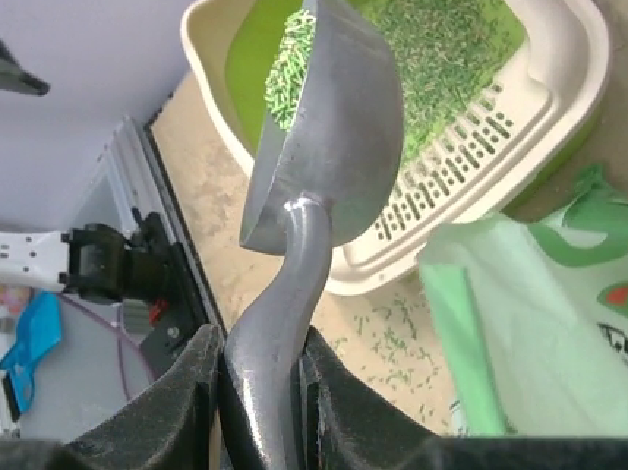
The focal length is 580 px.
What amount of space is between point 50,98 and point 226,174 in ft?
1.015

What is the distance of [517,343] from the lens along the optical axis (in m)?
0.245

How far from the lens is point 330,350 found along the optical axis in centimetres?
12.1

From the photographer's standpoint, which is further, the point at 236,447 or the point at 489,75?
the point at 489,75

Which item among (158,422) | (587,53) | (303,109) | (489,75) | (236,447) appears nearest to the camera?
(158,422)

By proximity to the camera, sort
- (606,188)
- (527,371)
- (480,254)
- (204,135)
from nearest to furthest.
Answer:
(527,371) < (480,254) < (606,188) < (204,135)

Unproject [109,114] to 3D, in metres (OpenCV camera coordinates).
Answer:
(-0.318, -0.186, 0.880)

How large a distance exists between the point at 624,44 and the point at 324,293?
325 mm

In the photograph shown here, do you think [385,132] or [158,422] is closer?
[158,422]

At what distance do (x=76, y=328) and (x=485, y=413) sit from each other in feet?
2.760

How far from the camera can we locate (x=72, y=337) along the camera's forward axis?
2.927 ft

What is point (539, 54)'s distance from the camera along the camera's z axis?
0.379 metres

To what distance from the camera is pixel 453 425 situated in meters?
0.471

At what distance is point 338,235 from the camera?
0.180m

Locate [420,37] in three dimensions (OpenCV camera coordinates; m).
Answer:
(0.099, -0.184, 0.561)

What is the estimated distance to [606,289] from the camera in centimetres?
30.1

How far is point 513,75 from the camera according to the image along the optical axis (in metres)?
0.402

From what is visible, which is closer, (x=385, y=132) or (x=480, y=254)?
(x=385, y=132)

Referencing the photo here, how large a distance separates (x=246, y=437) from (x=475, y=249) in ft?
0.625

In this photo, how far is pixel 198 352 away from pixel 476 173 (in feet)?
1.041

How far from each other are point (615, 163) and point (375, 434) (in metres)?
0.422

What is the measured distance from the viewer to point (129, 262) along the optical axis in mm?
697

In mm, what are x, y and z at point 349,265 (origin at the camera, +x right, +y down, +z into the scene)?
(27, 24, 452)
